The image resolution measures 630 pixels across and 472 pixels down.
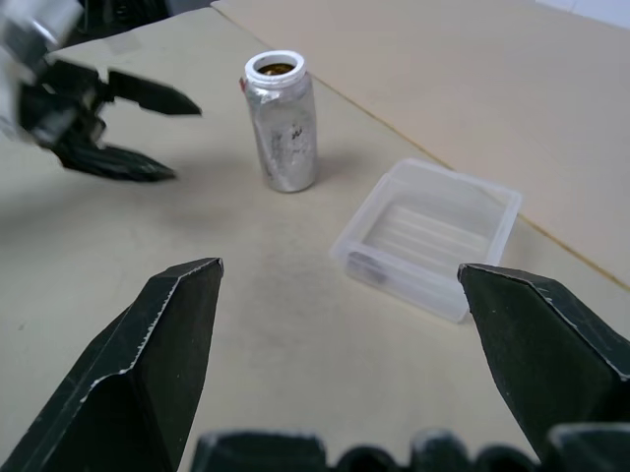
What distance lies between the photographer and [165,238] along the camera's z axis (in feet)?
1.03

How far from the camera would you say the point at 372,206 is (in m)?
0.31

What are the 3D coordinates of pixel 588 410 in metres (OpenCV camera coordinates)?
(0.045, 0.028, 0.062)

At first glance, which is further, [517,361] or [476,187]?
[476,187]

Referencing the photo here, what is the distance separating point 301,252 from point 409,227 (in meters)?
0.09

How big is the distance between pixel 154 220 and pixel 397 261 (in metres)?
0.20

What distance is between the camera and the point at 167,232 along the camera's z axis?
0.32 metres

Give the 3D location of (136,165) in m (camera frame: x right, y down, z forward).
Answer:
(-0.129, -0.052, 0.285)

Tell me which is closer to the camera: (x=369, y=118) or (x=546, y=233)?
(x=546, y=233)

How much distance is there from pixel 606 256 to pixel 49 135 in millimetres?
406

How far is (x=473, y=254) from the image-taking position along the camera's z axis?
11.19 inches

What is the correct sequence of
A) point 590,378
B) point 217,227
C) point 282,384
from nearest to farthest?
1. point 590,378
2. point 282,384
3. point 217,227

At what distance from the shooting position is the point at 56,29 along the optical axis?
24.4cm

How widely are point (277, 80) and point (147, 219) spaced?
159 millimetres

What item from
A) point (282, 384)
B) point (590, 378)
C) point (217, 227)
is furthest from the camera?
point (217, 227)

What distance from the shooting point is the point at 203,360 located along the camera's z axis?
0.279 ft

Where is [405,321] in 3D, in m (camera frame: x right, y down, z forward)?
(0.063, 0.057, 0.258)

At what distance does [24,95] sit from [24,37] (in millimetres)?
43

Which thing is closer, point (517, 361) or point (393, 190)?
point (517, 361)

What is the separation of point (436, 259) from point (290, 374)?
0.13 m

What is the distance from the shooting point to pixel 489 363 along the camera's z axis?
0.294ft

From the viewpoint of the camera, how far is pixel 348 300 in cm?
27.0

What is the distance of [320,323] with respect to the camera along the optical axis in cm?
26.0
